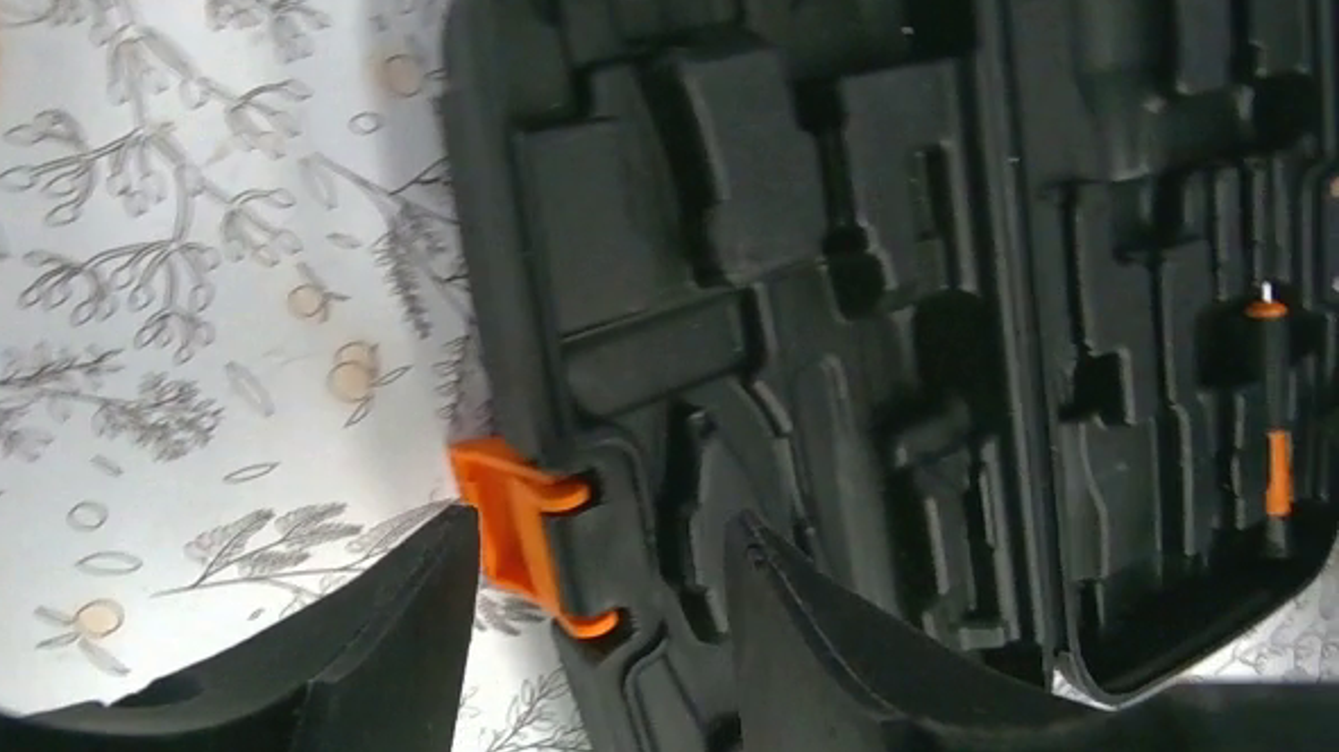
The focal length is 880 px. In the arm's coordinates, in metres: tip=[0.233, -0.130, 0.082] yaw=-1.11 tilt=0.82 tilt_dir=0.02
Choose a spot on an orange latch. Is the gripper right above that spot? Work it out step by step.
Orange latch: pixel (510, 494)
Going straight down, the gripper lands at: (539, 489)
Offset right in the image ~ 0.000 m
Offset up in the image ~ -0.006 m
Image right, in the arm's axes = (cos(yaw), sin(yaw)) = (cos(-1.11), sin(-1.11)) = (0.445, -0.896)
Image up, in the arm's axes = (-sin(yaw), cos(yaw)) = (0.896, 0.445)
Move = offset right * image right + offset up * image up = 0.000 * (0.445, -0.896) + (-0.006) * (0.896, 0.445) = (-0.005, -0.003) m
New position = tip + move = (0.233, -0.130) + (-0.005, -0.003) = (0.228, -0.133) m
Length of the move = sqrt((-0.005)**2 + (-0.003)**2) = 0.006 m
Lined up (within 0.02 m)? 0.006 < 0.02, so yes
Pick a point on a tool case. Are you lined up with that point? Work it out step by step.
Tool case: pixel (882, 209)
Going straight down, the gripper lands at: (539, 489)
Offset right in the image ~ 0.097 m
Offset up in the image ~ 0.058 m
Image right, in the arm's axes = (cos(yaw), sin(yaw)) = (cos(-1.11), sin(-1.11)) = (0.445, -0.896)
Image up, in the arm's axes = (-sin(yaw), cos(yaw)) = (0.896, 0.445)
Move = offset right * image right + offset up * image up = 0.097 * (0.445, -0.896) + 0.058 * (0.896, 0.445) = (0.095, -0.061) m
New position = tip + move = (0.233, -0.130) + (0.095, -0.061) = (0.328, -0.191) m
Length of the move = sqrt(0.095**2 + (-0.061)**2) = 0.113 m
Lined up (within 0.02 m)? 0.113 >= 0.02, so no
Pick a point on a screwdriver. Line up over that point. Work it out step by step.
Screwdriver: pixel (1272, 313)
Going straight down, the gripper lands at: (539, 489)
Offset right in the image ~ 0.270 m
Offset up in the image ~ 0.030 m
Image right, in the arm's axes = (cos(yaw), sin(yaw)) = (cos(-1.11), sin(-1.11)) = (0.445, -0.896)
Image up, in the arm's axes = (-sin(yaw), cos(yaw)) = (0.896, 0.445)
Move = offset right * image right + offset up * image up = 0.270 * (0.445, -0.896) + 0.030 * (0.896, 0.445) = (0.147, -0.229) m
New position = tip + move = (0.233, -0.130) + (0.147, -0.229) = (0.380, -0.359) m
Length of the move = sqrt(0.147**2 + (-0.229)**2) = 0.272 m
Lined up before moving (within 0.02 m)? 0.272 >= 0.02, so no
